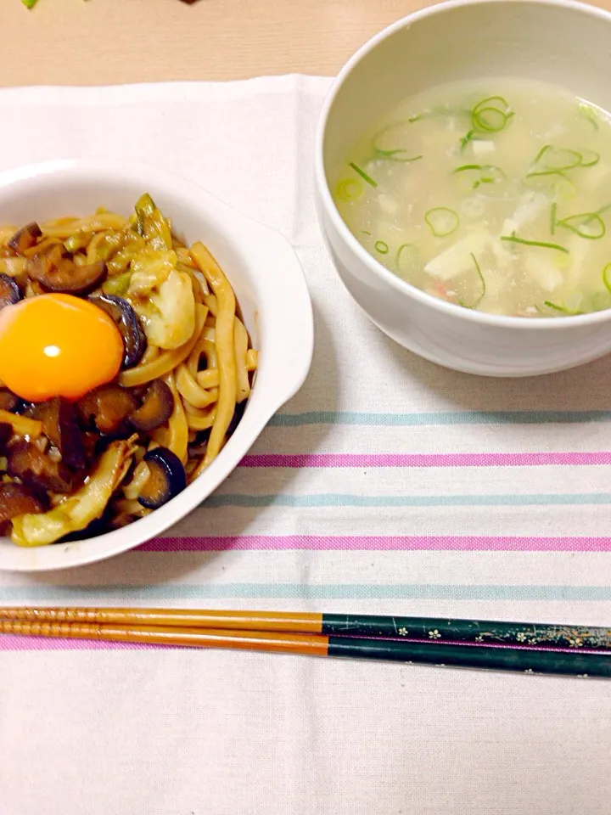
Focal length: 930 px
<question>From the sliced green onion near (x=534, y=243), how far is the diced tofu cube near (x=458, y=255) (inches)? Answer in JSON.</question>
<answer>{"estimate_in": 1.0}</answer>
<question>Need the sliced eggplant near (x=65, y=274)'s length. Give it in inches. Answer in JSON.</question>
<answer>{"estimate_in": 1.0}</answer>
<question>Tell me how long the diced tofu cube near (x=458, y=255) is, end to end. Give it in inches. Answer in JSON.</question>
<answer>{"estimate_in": 0.9}</answer>
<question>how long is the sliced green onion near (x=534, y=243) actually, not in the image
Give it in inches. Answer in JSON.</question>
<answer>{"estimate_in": 0.9}</answer>
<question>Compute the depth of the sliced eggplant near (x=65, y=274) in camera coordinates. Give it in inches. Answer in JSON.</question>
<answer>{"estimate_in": 12.7}</answer>
